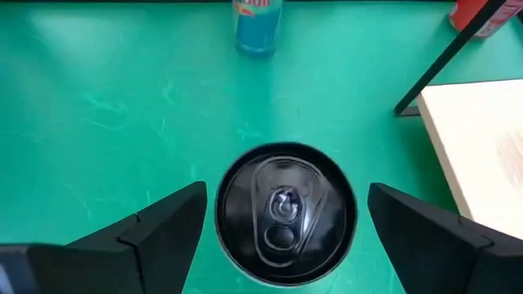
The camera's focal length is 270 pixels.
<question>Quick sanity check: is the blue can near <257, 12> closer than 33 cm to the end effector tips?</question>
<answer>yep</answer>
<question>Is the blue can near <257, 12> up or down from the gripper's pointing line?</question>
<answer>up</answer>
